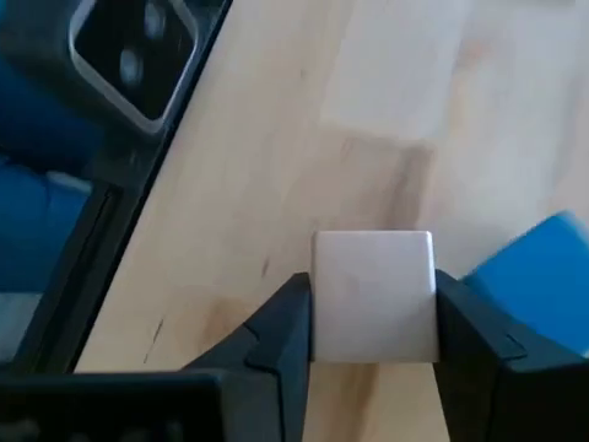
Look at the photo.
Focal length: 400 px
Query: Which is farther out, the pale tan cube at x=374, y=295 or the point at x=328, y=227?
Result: point at x=328, y=227
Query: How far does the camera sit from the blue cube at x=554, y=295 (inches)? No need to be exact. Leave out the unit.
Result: 4
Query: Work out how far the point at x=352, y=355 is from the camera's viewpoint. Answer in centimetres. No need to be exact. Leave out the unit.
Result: 9
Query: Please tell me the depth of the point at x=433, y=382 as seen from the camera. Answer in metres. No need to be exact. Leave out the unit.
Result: 0.12
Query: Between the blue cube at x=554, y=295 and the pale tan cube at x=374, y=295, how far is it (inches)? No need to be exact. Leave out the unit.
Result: 2
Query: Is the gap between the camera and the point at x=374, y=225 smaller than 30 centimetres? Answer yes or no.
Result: yes
